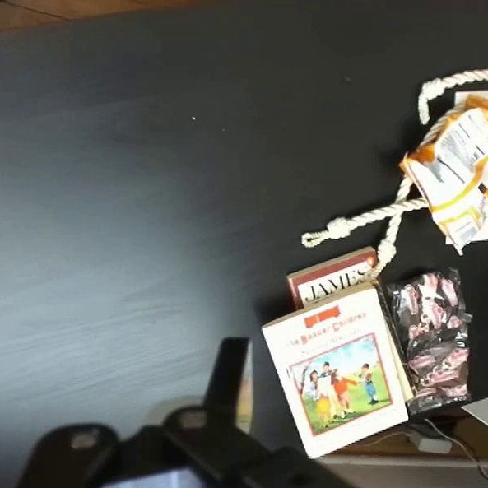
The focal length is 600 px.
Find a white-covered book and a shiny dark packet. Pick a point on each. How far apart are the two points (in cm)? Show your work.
White-covered book: pixel (343, 378), depth ≈ 71.2 cm
Shiny dark packet: pixel (429, 309), depth ≈ 73.8 cm
Difference in the image plane ≈ 13.4 cm
Depth difference = 73.8 - 71.2 = 2.6 cm
Total distance = √(difference in the image plane² + depth difference²) = √(13.4² + 2.6²) = 13.6 cm
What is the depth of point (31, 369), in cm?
63.6
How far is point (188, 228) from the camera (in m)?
0.638
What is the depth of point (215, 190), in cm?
63.3
